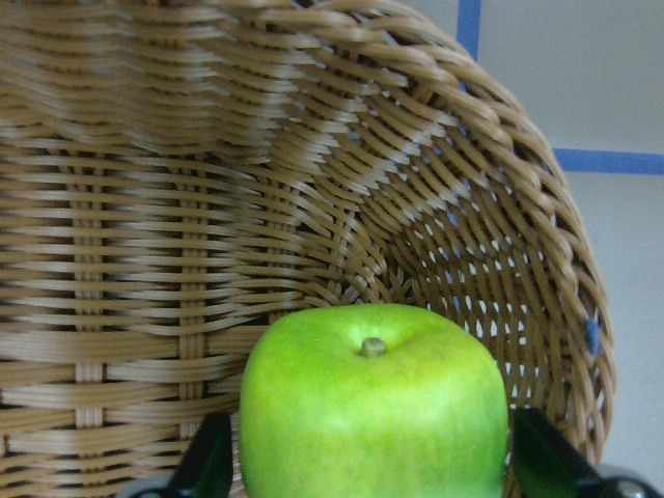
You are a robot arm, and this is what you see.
Prompt: How far away from the fingertips is the green apple in cm? Number only.
Response: 4.3

